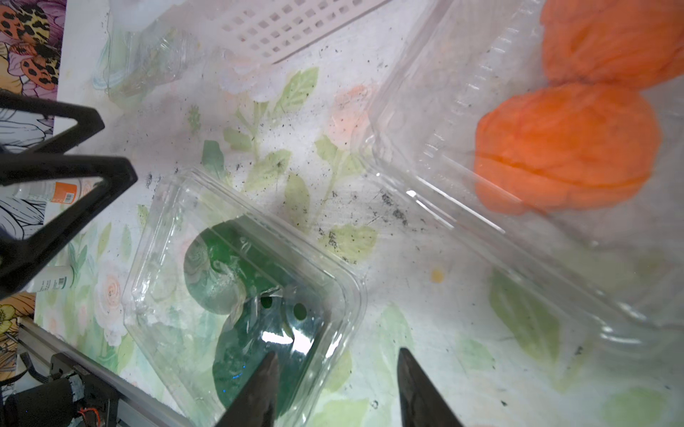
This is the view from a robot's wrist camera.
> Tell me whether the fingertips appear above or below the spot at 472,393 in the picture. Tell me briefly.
The fingertips appear above the spot at 472,393 in the picture.
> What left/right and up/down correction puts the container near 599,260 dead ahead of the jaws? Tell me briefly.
About 13.5 centimeters to the right and 1.7 centimeters up.
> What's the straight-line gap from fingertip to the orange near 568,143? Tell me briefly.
About 12.1 centimeters from the orange near 568,143.
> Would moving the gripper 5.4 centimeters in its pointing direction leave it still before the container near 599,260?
no
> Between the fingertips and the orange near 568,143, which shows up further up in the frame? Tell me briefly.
The orange near 568,143 is further up in the frame.
